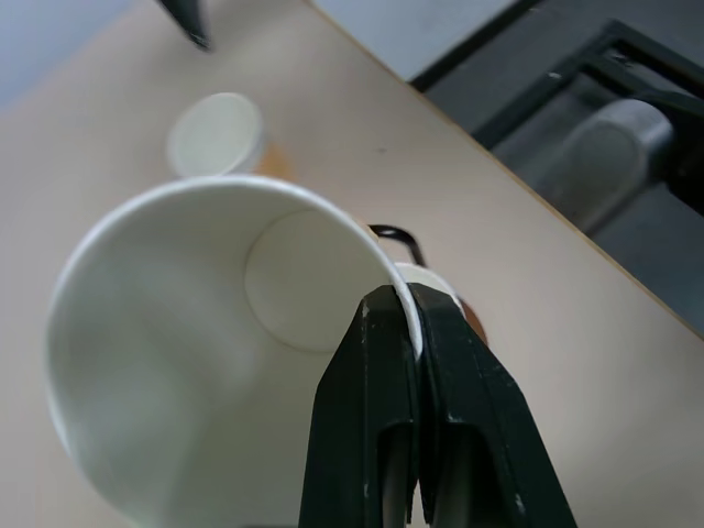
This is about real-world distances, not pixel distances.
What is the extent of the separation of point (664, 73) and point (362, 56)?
32.11 inches

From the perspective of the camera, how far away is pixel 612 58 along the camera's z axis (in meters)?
0.91

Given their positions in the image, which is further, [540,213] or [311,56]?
[311,56]

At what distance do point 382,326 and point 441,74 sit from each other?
1093mm

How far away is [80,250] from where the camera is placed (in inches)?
2.75

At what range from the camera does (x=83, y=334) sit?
78mm

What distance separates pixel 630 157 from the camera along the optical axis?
0.42 metres

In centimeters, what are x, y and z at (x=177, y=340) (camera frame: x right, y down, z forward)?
(-4.6, 2.0, 11.4)

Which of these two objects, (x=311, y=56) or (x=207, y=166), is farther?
(x=311, y=56)

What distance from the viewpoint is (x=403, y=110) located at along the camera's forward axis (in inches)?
14.22

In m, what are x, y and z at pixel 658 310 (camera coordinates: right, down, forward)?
(0.193, 0.029, 0.270)

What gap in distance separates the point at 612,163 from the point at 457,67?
0.70 meters

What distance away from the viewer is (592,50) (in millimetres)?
918

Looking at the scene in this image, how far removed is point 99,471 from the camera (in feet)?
0.25

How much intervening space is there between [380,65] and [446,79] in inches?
29.02

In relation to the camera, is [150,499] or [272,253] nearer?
[150,499]

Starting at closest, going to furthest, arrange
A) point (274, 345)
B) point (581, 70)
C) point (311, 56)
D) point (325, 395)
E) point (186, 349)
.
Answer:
point (325, 395) < point (186, 349) < point (274, 345) < point (311, 56) < point (581, 70)

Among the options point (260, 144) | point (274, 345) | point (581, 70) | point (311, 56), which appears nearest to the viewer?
point (274, 345)

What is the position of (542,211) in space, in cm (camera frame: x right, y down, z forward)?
(13.5, -3.8, 30.6)

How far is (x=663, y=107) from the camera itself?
403 millimetres

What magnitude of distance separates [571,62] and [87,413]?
1.13m

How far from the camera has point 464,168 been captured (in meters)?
0.33

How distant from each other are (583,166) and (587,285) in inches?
9.83
